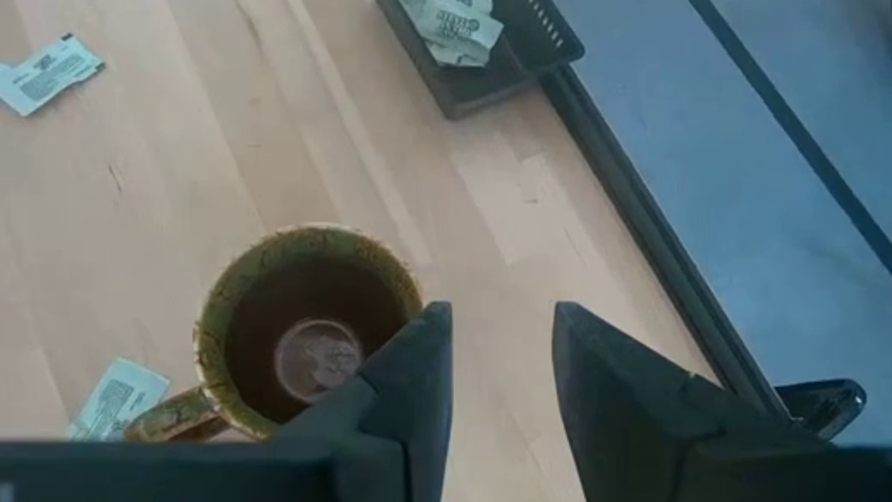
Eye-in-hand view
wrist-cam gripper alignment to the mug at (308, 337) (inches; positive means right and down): (-3.5, 4.8)
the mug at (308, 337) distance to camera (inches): 13.4
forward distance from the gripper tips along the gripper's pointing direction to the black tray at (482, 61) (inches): 14.1
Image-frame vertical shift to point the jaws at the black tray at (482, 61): up
